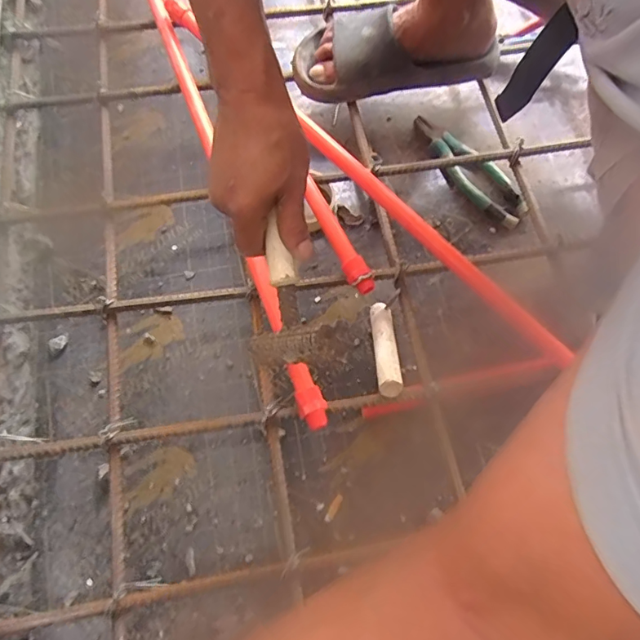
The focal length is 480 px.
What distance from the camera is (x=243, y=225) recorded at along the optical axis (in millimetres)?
377

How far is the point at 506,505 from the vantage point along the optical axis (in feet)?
0.57

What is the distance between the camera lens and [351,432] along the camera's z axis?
56.3 centimetres

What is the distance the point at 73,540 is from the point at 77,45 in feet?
2.38

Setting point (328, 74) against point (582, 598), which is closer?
point (582, 598)

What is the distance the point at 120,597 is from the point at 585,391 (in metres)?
0.45

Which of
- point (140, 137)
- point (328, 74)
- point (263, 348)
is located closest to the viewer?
point (263, 348)

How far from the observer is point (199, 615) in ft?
1.66

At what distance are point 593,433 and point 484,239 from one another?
542 millimetres

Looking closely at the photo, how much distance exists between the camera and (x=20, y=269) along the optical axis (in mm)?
672

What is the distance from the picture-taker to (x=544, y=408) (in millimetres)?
181

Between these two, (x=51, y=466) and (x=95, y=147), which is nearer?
(x=51, y=466)

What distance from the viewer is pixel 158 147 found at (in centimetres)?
71.4

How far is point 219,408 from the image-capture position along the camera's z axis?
1.882 ft

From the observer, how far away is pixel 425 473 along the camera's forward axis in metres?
0.55

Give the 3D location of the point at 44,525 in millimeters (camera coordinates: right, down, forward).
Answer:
(-304, 227, 532)

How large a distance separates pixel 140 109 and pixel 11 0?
0.25 meters

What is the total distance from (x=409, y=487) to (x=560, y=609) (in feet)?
1.31

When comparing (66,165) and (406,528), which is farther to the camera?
(66,165)

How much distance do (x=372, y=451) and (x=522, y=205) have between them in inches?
15.19

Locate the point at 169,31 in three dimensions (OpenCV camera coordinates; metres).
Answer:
(-0.208, -0.398, 0.664)

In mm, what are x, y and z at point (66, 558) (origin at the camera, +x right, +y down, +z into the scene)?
(-275, 259, 523)

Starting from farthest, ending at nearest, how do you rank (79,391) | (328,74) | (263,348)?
(328,74)
(79,391)
(263,348)
